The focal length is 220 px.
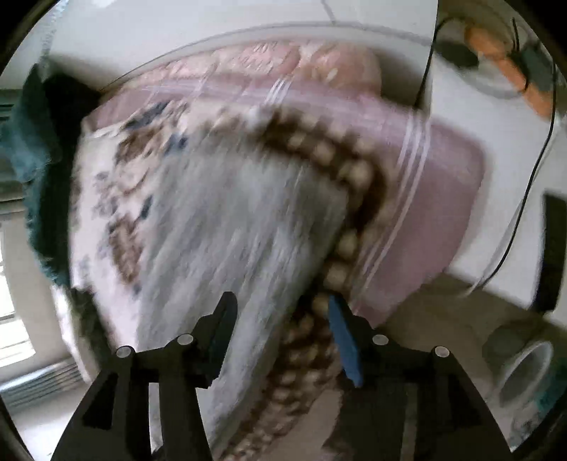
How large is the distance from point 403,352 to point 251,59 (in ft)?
1.349

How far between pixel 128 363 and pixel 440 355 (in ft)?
0.386

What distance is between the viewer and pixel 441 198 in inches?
6.44

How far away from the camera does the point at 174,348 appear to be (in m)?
0.071

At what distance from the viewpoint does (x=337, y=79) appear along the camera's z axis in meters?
0.217

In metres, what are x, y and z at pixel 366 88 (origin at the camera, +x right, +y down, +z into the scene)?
(0.107, -0.192, 0.209)

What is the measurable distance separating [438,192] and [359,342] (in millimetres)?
171

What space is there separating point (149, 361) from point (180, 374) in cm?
1.8

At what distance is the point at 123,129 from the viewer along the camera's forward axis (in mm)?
289

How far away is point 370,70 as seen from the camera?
20.4cm

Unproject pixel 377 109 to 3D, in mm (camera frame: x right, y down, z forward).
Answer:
(101, -138, 183)

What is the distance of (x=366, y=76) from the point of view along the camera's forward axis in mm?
207

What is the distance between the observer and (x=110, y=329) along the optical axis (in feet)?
1.243

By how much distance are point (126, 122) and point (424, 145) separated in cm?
47.9

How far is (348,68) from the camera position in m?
0.212

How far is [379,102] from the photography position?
7.18 inches

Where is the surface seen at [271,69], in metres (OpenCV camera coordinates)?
(-0.015, -0.255, 0.250)
